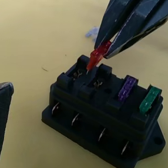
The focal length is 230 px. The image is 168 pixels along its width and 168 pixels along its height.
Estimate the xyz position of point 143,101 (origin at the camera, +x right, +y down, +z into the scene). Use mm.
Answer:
(32, 9, 129)

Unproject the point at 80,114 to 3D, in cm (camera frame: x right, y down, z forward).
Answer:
(-0.3, 1.8, 14.2)

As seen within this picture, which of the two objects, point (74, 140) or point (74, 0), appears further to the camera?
point (74, 0)

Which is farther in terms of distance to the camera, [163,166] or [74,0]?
[74,0]

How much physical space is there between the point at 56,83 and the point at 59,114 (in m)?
0.021

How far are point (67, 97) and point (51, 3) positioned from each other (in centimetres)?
17.3

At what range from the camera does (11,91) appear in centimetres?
9.9

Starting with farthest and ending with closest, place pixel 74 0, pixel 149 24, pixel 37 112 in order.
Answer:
pixel 74 0 > pixel 37 112 > pixel 149 24

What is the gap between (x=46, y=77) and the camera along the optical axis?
18.2 cm

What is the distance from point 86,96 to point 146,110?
0.111 feet

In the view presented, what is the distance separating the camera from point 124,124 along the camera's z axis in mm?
129

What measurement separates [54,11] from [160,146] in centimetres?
18.6

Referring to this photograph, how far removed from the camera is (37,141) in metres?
0.141

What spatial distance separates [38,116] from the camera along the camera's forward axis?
15.5 cm

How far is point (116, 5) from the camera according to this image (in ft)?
0.426

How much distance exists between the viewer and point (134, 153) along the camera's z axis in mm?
135

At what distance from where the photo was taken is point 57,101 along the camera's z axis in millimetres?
148
